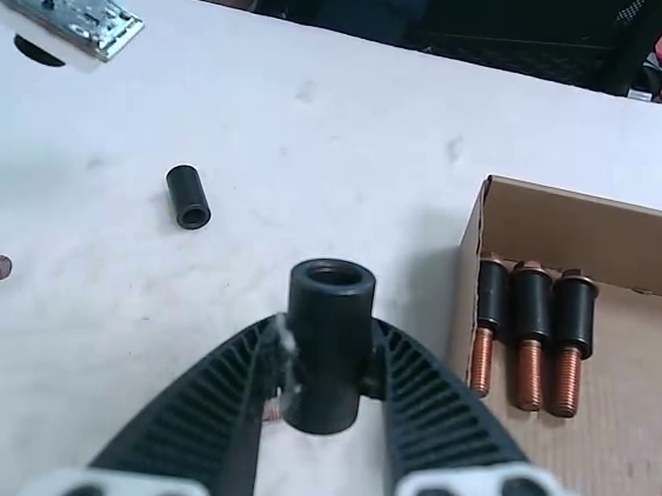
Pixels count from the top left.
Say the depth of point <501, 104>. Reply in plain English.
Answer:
From the lens, point <501, 104> is about 0.389m away.
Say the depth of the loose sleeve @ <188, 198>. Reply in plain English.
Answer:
From the lens, the loose sleeve @ <188, 198> is about 0.273m away.
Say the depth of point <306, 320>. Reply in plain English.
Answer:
From the lens, point <306, 320> is about 0.121m away.
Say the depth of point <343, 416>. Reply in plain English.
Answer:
From the lens, point <343, 416> is about 0.128m away.
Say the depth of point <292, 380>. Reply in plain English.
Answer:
From the lens, point <292, 380> is about 0.125m away.
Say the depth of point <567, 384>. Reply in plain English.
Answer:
From the lens, point <567, 384> is about 0.223m away.
